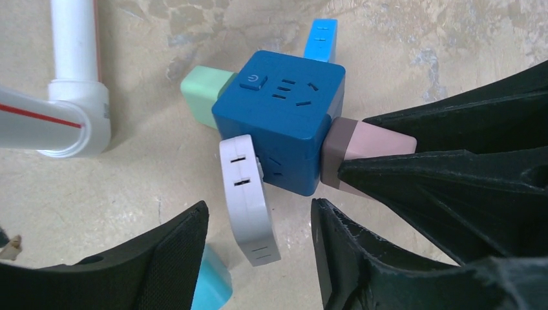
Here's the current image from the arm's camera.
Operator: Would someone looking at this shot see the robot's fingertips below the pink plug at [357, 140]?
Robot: Yes.
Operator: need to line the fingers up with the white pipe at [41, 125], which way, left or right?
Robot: From what I can see, left.
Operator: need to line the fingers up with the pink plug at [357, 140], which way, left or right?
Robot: From what I can see, right.
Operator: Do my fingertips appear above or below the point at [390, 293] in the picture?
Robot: In the picture, the fingertips are above the point at [390, 293].
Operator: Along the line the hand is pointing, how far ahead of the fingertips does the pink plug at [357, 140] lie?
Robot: 2.0 cm from the fingertips.
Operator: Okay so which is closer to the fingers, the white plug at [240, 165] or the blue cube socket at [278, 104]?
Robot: The white plug is nearest.
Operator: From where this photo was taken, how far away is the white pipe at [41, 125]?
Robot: Estimated at 12.1 cm.
